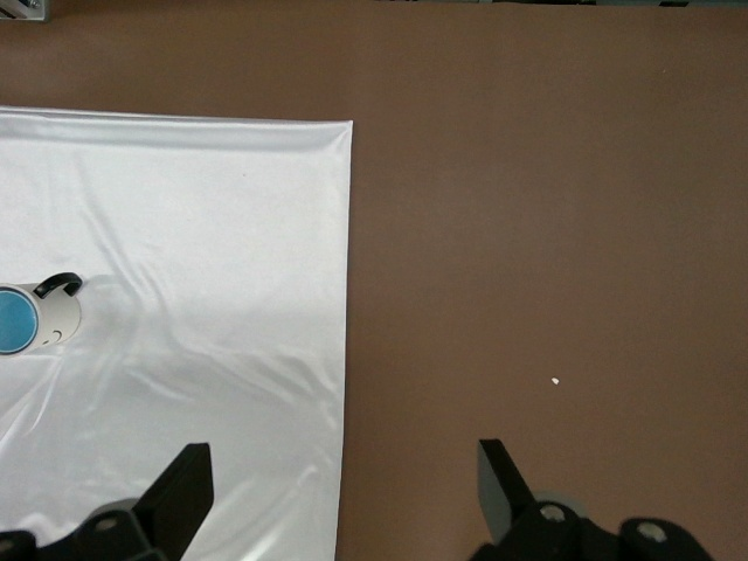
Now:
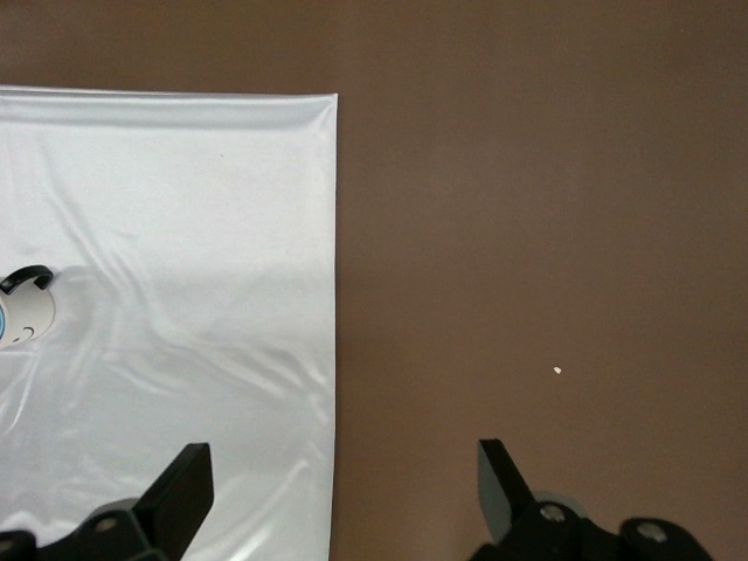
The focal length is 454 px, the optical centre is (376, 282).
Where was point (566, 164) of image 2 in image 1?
[561, 187]
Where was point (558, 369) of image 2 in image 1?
[555, 380]
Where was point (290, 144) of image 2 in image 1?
[308, 165]
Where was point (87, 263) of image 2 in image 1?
[113, 272]
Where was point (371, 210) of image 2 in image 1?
[381, 227]
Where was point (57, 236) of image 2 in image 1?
[87, 247]
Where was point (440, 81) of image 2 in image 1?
[446, 111]
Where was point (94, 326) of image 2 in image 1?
[116, 332]
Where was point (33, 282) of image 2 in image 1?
[63, 288]
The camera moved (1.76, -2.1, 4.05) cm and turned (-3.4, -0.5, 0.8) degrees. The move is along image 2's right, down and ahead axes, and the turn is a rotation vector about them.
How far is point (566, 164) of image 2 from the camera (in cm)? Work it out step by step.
In image 1: (561, 187)
Lens distortion: small
Corrected for the turn = (561, 187) rotated by (3.4, 0.5, -0.8) degrees = (567, 155)
Shift in y = 155 - 164 = -9 px, too small to triangulate
Depth by eye ≈ 58.2 cm
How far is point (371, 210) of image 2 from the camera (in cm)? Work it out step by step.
In image 1: (381, 227)
Lens distortion: small
Corrected for the turn = (381, 227) rotated by (3.4, 0.5, -0.8) degrees = (384, 199)
Shift in x = 384 - 371 = 13 px
Pixels from centre = 384 - 376 = 8 px
Depth = (focal length × move right - pixels from centre × move ahead) / shift = (454 × 1.76 - 8 × 4.05) / 13 = (799.04 - 32.4) / 13 = 766.64 / 13 = 59.0 cm
